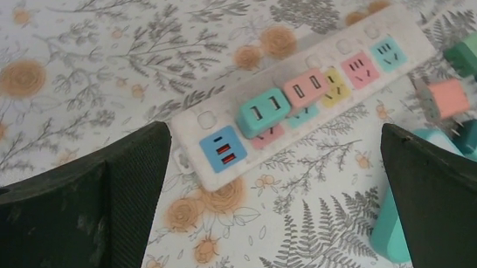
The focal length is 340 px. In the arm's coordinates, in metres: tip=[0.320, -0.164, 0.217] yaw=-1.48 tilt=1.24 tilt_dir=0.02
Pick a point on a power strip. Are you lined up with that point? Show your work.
Power strip: at (385, 45)
Where the gripper would land, going straight down: (237, 173)
Offset right in the picture: about 0.162 m
Offset up in the picture: about 0.144 m
Picture right, in the arm's axes = (cos(yaw), sin(yaw)) = (cos(-1.48), sin(-1.48)) = (0.091, -0.996)
Picture up, in the arm's axes = (-sin(yaw), cos(yaw)) = (0.996, 0.091)
Move = offset right * picture right + offset up * picture up = 0.162 * (0.091, -0.996) + 0.144 * (0.996, 0.091) = (0.158, -0.148) m
New position = tip + move = (0.320, -0.164) + (0.158, -0.148) = (0.478, -0.312) m
Length of the move = sqrt(0.158^2 + (-0.148)^2) = 0.216 m
Lined up (within 0.02 m)? 0.216 >= 0.02, so no
